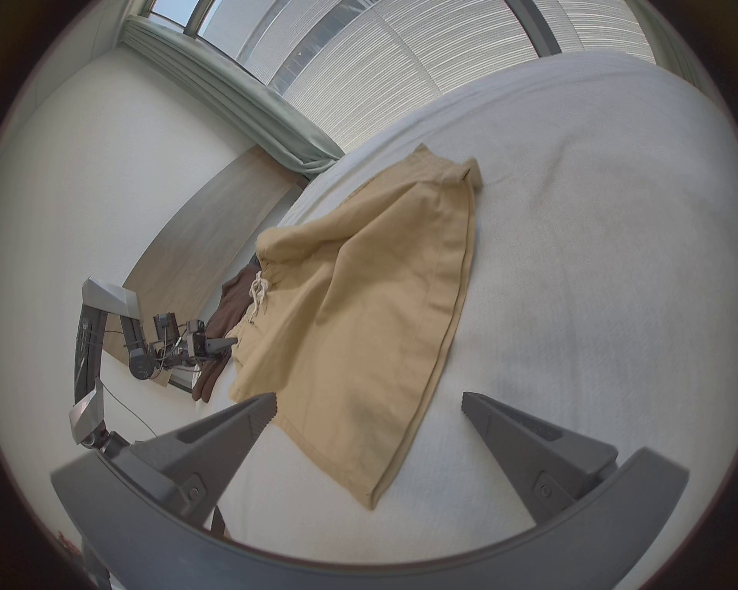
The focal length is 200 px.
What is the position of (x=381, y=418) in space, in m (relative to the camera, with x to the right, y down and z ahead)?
(0.007, 0.075, 0.108)

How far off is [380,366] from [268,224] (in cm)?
121.2

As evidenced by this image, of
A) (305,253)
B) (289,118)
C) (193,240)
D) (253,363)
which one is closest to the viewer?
(253,363)

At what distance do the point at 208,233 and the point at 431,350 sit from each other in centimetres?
114.5

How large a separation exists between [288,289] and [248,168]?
3.862ft

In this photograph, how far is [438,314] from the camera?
0.122 meters

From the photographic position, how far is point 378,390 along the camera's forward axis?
121 millimetres

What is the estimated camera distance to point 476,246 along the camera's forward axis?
0.420ft

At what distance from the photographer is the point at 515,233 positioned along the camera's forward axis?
110mm

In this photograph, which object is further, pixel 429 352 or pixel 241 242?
pixel 241 242

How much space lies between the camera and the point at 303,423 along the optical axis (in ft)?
0.477

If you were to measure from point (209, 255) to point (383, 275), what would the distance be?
1.031 m

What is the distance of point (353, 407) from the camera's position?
0.125 meters

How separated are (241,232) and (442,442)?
46.91 inches

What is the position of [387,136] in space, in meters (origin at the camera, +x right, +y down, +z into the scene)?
(0.070, -0.589, 0.616)

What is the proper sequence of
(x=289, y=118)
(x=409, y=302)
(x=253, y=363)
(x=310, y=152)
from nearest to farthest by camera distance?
(x=409, y=302) < (x=253, y=363) < (x=289, y=118) < (x=310, y=152)

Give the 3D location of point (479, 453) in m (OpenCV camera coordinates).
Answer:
(0.050, 0.071, 0.067)

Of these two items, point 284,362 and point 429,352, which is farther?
point 284,362

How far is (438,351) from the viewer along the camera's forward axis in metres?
0.109

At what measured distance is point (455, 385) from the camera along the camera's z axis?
0.306 feet

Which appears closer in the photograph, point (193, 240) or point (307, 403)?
point (307, 403)

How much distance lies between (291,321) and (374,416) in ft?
0.457

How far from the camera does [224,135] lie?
883mm
